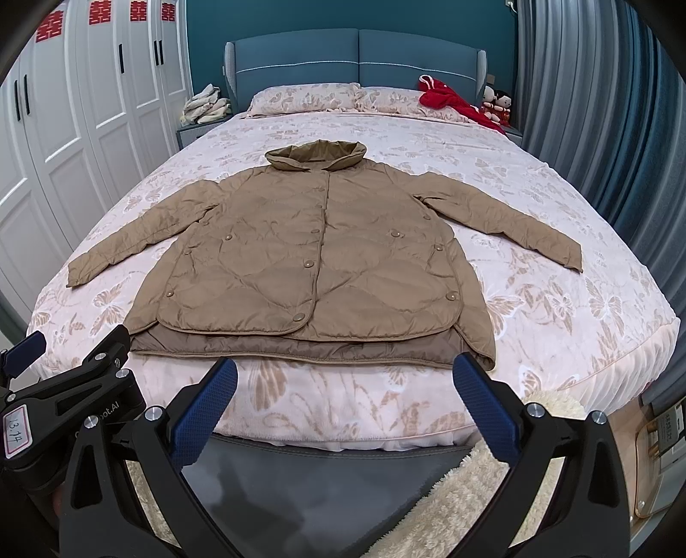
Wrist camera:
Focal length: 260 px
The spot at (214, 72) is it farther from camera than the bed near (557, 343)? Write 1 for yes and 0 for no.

1

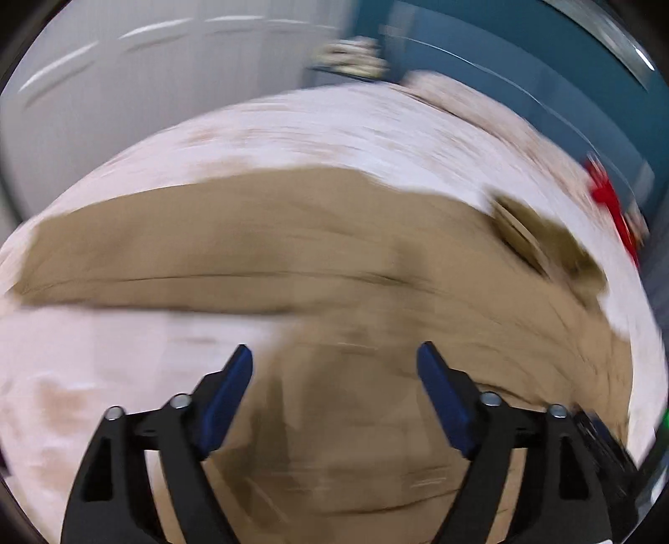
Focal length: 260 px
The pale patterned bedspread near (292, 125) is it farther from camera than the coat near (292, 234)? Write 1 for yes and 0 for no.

1

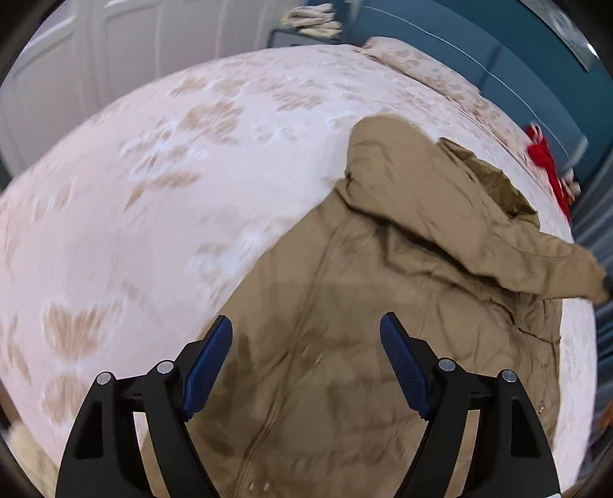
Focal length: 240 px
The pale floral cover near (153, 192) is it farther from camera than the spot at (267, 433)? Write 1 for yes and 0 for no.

1

